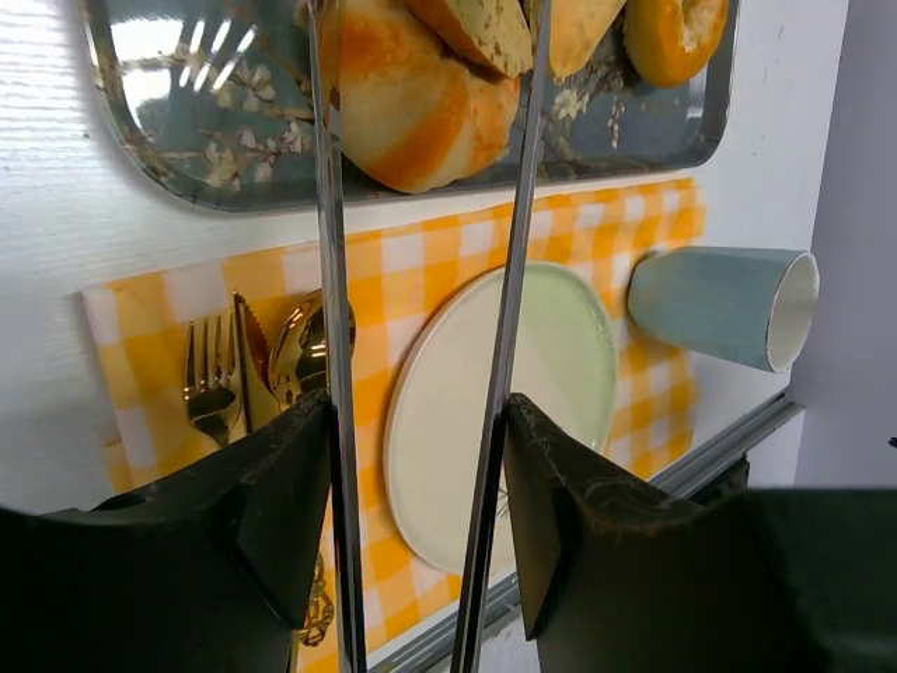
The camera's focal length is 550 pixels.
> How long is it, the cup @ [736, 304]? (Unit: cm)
Looks like 12.8 centimeters.
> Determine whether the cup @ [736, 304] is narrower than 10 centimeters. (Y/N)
Y.
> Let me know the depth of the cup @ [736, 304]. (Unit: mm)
Looks like 359 millimeters.
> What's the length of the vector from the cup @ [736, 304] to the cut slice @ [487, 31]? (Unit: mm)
It comes to 245 millimeters.
